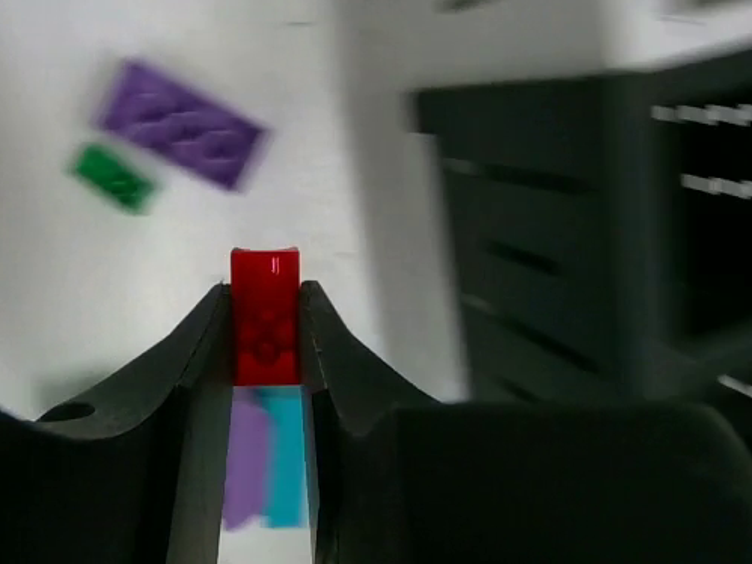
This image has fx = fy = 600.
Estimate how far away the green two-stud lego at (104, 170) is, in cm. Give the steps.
Actual size ≈ 3.4 cm
Opposite edges: (80, 153), (147, 199)
Size in pixels = √((147 − 80)² + (199 − 153)²) = 81 px
Depth = focal length × actual size ÷ size in pixels = 600 × 3.4 ÷ 81 = 25.2 cm
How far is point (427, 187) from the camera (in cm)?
26.5
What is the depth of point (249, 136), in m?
0.260
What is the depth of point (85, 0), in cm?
24.4
